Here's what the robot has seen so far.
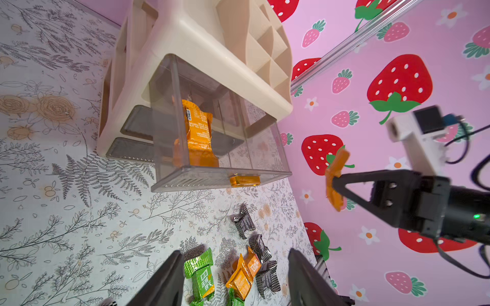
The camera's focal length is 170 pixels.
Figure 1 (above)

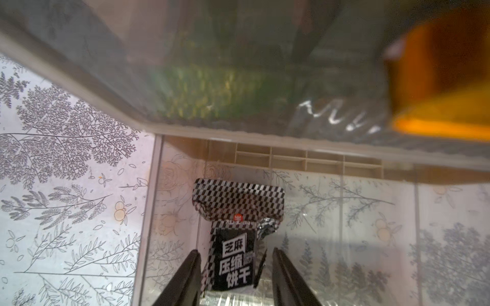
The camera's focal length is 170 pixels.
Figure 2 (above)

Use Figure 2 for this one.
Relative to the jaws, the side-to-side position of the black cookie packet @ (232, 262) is 0.4cm to the left.
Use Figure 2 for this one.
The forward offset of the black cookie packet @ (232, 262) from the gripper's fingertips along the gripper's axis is 0.5cm.
